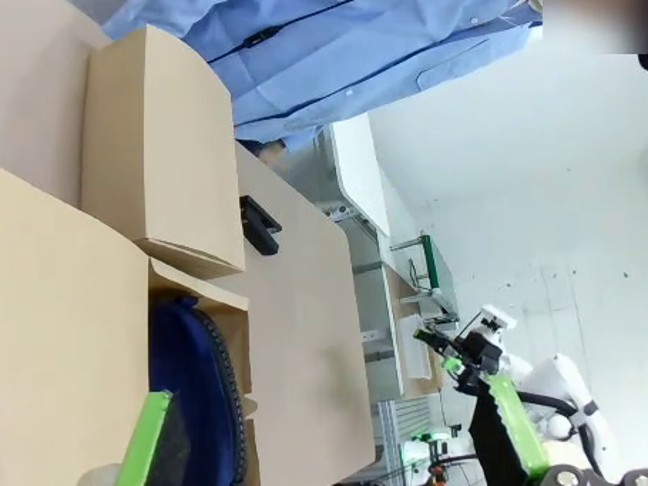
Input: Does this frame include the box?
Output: yes
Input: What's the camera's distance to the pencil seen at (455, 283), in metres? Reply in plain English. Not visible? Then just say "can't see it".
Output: can't see it
